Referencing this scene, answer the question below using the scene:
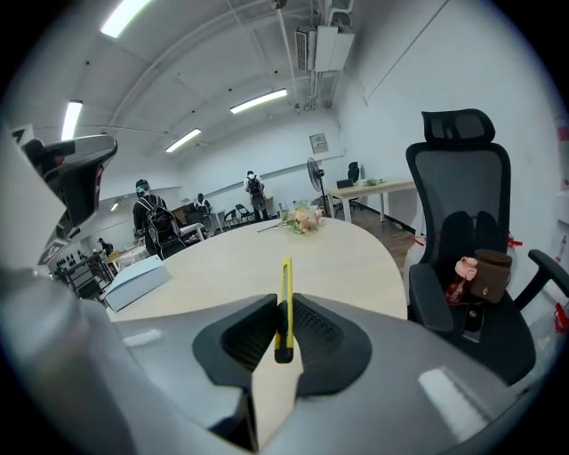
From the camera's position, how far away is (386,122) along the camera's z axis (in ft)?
4.629

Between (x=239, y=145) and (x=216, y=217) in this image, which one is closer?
(x=239, y=145)

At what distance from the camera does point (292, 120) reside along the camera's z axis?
3470 millimetres

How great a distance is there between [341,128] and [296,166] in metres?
1.792

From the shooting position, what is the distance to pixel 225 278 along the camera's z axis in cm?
32.1

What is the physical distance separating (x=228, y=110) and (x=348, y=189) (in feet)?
12.363

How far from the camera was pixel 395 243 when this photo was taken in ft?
4.837

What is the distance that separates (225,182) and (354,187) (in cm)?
432.4

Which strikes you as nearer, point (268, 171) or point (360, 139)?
point (360, 139)

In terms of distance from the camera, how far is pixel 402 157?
1.391 m

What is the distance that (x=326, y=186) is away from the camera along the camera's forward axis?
4134 millimetres

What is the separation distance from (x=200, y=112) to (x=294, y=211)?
13.411 ft

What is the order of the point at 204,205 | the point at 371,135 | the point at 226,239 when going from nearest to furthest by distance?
the point at 226,239 → the point at 371,135 → the point at 204,205

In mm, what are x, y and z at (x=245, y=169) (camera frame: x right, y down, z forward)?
(-1281, -1916, 4210)

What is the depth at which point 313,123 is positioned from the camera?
3437 mm

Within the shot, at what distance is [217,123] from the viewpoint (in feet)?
10.175

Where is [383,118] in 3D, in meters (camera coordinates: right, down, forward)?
(1.521, -1.647, 1.428)
